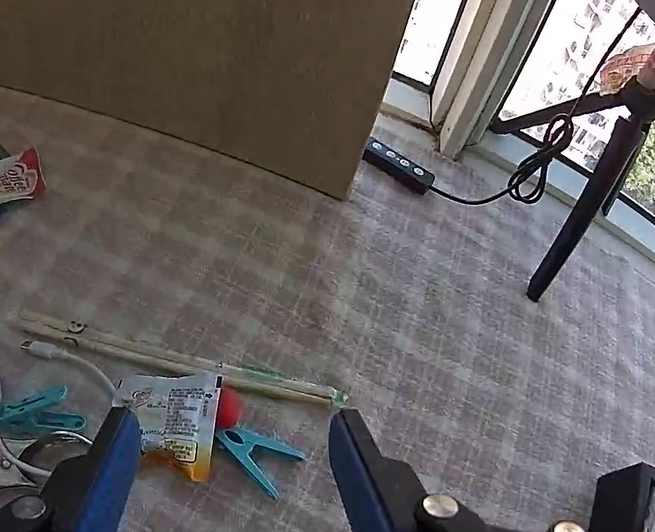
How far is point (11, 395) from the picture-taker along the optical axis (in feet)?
0.715

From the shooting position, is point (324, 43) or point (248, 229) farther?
point (248, 229)

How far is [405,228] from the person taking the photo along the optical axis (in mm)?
354

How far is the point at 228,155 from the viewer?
1.165 feet

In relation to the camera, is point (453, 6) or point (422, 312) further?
point (453, 6)

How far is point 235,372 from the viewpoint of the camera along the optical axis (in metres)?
0.258

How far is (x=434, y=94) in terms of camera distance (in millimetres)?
419

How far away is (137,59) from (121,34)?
0.025m

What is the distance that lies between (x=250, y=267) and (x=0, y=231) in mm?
188

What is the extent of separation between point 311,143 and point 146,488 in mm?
252

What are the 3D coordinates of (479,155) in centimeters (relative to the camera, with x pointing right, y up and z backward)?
(15.1, 10.7, -42.8)

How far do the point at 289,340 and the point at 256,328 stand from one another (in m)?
0.022

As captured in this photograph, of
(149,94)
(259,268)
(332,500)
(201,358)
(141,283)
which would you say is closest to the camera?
(332,500)

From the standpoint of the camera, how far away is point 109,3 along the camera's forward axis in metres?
0.284

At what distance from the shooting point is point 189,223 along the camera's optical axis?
0.313 metres

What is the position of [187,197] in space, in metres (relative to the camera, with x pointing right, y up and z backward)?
(-0.100, 0.051, -0.325)

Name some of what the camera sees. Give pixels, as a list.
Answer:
- white cable [2, 443]
- black container [616, 509]

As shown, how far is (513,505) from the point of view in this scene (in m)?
0.254
